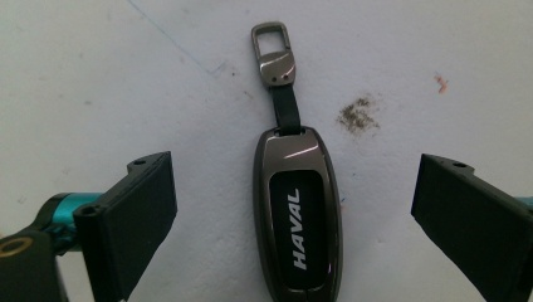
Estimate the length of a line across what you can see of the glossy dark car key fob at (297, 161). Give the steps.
Real span ~ 3.7 cm
Edges: (254, 166), (329, 159)
Span in the image = sqrt((329 - 254)**2 + (166 - 159)**2) = 75 px
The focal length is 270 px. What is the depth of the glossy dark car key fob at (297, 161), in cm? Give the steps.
Depth = focal length * real span / span in the image = 270 * 3.7 / 75 = 13.3 cm
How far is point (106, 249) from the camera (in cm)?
6.0
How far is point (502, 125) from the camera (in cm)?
15.6
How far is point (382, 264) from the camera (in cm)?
14.1
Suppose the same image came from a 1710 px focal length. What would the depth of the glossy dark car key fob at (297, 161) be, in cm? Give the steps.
Depth = focal length * real span / span in the image = 1710 * 3.7 / 75 = 84.4 cm
